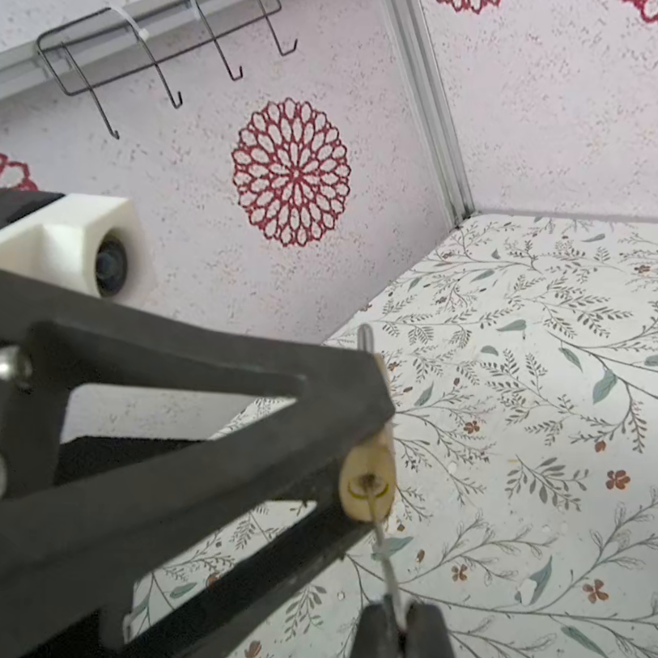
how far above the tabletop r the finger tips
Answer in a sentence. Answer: The tool tip's height over the tabletop is 232 mm.
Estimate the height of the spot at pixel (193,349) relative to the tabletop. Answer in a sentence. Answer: Relative to the tabletop, the height of the spot at pixel (193,349) is 277 mm.
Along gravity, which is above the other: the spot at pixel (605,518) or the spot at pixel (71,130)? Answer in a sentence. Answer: The one that's higher is the spot at pixel (71,130).
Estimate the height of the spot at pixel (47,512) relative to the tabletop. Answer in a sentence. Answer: Measured up from the tabletop, the spot at pixel (47,512) is at 280 mm.
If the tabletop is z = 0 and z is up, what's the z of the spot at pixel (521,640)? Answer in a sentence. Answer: The spot at pixel (521,640) is 0 mm above the tabletop.
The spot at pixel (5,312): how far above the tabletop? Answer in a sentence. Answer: Measured up from the tabletop, the spot at pixel (5,312) is at 296 mm.
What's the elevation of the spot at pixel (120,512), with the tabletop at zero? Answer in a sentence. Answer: Measured up from the tabletop, the spot at pixel (120,512) is at 274 mm.
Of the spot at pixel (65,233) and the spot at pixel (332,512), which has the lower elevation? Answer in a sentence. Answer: Of the spot at pixel (65,233) and the spot at pixel (332,512), the spot at pixel (332,512) is lower.
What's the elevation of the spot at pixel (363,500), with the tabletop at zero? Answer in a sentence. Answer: The spot at pixel (363,500) is 238 mm above the tabletop.
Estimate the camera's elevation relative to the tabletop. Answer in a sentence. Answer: The lens's height over the tabletop is 319 mm.
